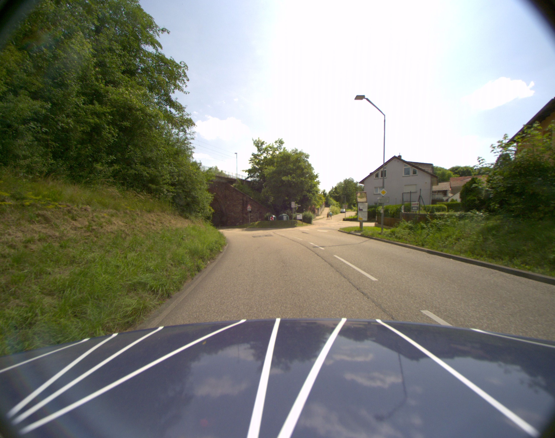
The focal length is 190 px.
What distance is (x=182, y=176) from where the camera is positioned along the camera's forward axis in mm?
11739

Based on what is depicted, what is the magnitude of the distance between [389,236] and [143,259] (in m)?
11.8

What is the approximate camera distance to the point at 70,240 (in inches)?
155

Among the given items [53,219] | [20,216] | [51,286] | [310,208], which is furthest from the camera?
[310,208]

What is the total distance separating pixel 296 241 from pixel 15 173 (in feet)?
37.4

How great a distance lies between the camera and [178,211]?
12.1 metres

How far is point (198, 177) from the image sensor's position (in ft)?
43.9

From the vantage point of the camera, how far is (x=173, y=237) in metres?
7.19

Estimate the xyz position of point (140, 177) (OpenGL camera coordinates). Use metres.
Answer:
(-5.62, 1.77, -7.94)

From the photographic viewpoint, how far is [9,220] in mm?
3402

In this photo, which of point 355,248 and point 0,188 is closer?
point 0,188

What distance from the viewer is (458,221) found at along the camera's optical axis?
28.0ft

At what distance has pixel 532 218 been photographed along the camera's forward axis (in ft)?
20.8

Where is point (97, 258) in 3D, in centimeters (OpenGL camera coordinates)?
(-360, -73, -387)

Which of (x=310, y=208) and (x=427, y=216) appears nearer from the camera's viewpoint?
(x=427, y=216)

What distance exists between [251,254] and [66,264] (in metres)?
6.54

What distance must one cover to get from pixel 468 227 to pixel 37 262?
1226 centimetres

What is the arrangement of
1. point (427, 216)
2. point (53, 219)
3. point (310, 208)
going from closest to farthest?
point (53, 219), point (427, 216), point (310, 208)

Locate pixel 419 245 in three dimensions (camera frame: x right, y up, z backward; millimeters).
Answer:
(6002, -1052, -8328)

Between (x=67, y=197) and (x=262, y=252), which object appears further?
(x=262, y=252)

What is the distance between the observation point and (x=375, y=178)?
36.0m

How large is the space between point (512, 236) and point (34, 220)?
12.4 meters

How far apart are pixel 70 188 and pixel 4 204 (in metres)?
2.53
